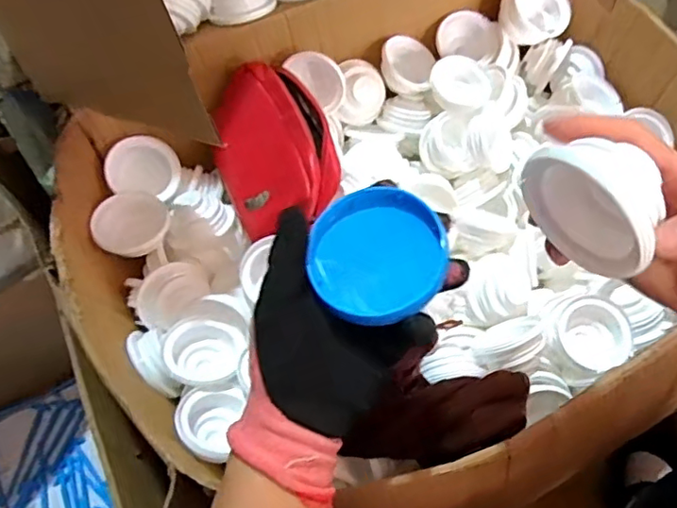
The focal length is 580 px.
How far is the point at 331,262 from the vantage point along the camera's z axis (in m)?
0.335

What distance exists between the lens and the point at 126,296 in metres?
0.609

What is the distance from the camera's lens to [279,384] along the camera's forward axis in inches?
12.36

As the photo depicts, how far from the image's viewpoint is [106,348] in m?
0.530

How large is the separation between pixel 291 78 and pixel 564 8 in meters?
0.343

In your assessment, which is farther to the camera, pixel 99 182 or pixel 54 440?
pixel 54 440

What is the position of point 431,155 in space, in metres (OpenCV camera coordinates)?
(0.109, -0.114, 0.674)

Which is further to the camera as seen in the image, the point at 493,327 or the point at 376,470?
the point at 493,327

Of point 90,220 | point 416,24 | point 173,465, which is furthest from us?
point 416,24

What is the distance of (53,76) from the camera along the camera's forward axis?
0.590 meters

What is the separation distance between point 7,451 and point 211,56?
614 mm

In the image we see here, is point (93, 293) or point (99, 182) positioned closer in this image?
point (93, 293)

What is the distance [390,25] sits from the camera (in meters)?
0.705

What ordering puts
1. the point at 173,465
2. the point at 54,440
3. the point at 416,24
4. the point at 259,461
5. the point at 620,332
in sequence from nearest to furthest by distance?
the point at 259,461 < the point at 173,465 < the point at 620,332 < the point at 416,24 < the point at 54,440

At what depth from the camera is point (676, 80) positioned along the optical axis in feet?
2.004

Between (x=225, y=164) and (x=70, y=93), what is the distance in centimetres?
15.9

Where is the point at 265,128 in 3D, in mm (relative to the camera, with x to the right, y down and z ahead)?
(-73, -128, 618)

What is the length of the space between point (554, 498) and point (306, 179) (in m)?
0.574

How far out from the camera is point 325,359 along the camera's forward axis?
326mm

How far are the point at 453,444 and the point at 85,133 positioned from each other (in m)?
0.483

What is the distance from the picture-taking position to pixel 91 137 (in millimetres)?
640

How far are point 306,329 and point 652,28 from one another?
54.3 centimetres

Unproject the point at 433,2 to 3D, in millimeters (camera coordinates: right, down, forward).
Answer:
(116, -301, 706)
